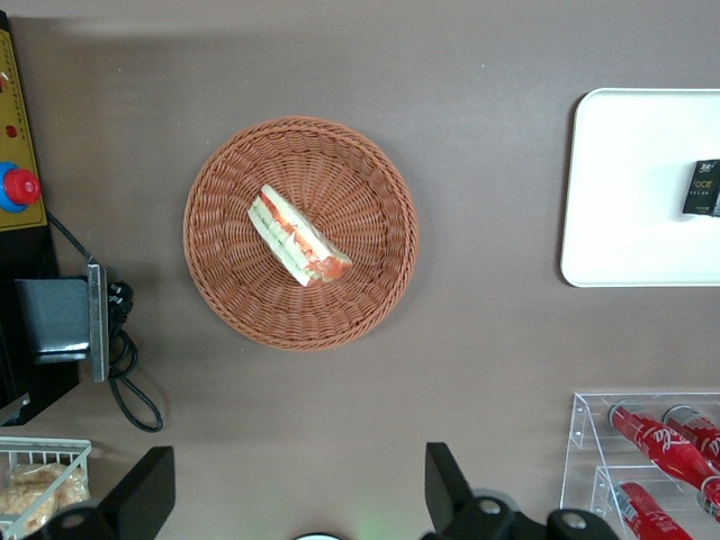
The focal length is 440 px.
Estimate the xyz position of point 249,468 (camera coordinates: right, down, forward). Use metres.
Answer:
(-0.175, 0.297, 0.669)

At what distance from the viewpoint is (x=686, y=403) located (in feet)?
2.184

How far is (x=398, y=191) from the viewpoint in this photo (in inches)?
21.32

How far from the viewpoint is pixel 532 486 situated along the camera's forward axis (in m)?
0.688

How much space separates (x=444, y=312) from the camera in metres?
0.629

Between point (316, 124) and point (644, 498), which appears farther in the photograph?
point (644, 498)

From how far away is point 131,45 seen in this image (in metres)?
0.549

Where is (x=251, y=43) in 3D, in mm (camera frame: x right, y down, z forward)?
(-142, -296, 552)

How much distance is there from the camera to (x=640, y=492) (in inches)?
24.23

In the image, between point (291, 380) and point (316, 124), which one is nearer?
point (316, 124)

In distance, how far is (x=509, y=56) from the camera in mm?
564

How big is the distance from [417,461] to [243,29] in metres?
0.657

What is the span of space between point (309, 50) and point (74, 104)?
0.311 meters

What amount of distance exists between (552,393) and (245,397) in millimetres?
462

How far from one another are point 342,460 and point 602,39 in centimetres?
69.2

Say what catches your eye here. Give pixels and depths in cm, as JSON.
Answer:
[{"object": "round reddish-brown basket", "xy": [224, 281], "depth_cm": 58.0}, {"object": "small black packet", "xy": [702, 188], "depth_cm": 58.3}, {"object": "cream tray", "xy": [630, 190], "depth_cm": 60.2}, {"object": "sandwich", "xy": [296, 236], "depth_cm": 51.7}]

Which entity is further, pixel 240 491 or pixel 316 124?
pixel 240 491

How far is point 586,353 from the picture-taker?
64.7cm
